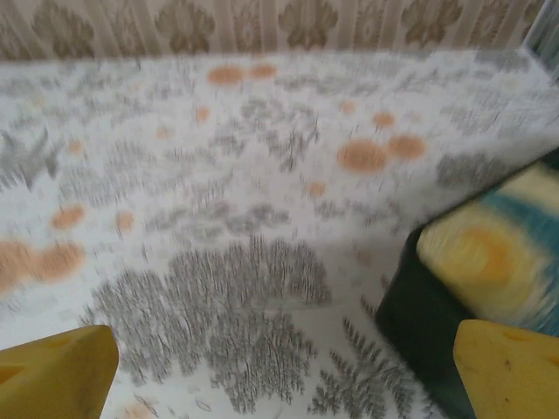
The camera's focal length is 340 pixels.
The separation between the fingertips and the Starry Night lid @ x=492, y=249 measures 3.7 in.
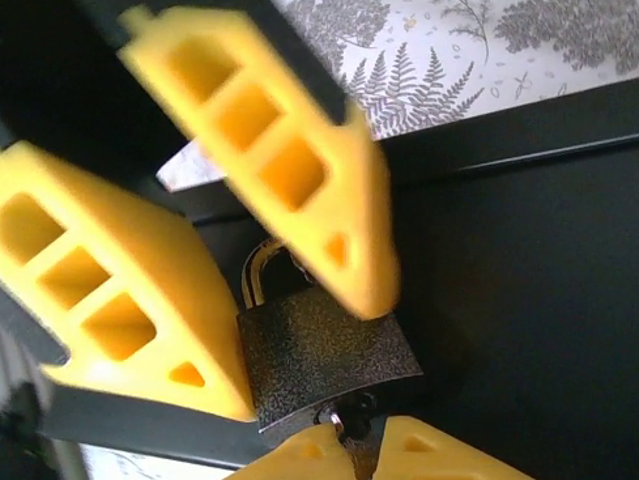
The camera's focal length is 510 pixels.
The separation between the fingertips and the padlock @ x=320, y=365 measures 0.7 in.
